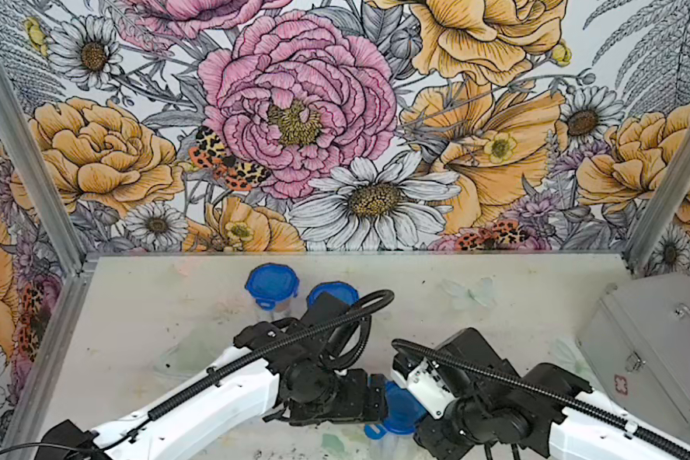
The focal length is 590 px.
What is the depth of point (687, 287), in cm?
97.1
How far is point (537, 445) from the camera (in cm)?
57.2
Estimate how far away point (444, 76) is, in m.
0.978
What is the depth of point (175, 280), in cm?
121.2
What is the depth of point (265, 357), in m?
0.587
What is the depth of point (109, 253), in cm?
127.1
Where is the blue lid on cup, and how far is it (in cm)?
(270, 283), 100.9 cm
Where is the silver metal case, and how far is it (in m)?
(666, 336), 0.914 m
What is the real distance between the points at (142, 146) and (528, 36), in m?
0.683
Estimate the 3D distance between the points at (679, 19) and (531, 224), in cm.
43.5
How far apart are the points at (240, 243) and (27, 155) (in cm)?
42.6
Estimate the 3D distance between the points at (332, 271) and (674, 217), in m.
0.681
